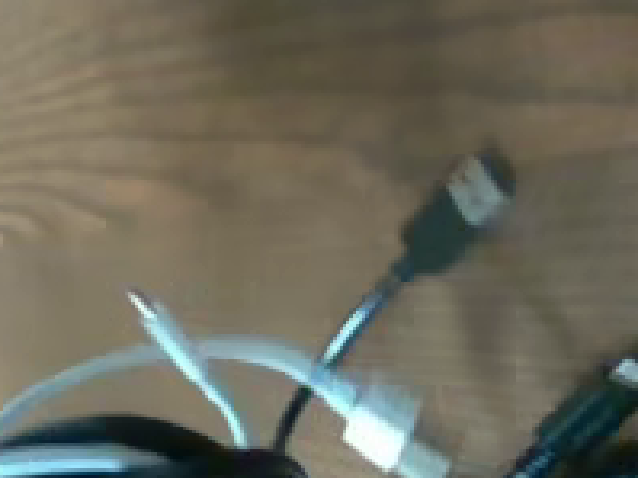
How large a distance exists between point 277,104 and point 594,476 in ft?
0.48

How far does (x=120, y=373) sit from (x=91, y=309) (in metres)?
0.04

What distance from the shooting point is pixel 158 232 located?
398mm

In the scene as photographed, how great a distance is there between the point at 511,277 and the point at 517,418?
3.3cm

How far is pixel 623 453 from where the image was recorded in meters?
0.23

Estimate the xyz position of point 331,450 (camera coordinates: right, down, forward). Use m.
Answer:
(0.003, 0.064, 0.319)

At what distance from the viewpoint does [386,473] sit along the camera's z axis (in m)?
0.30

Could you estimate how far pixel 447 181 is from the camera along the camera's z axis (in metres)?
0.27

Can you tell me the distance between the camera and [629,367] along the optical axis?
0.23m

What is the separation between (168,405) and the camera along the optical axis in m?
0.41

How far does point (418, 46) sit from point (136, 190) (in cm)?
16.8

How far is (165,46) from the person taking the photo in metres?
0.38

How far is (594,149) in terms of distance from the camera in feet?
0.77

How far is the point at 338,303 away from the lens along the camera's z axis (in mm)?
311

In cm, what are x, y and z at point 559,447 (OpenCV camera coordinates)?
(5.1, 4.6, 24.0)

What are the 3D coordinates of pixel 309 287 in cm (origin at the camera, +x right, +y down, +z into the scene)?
(-0.4, 1.5, 32.0)
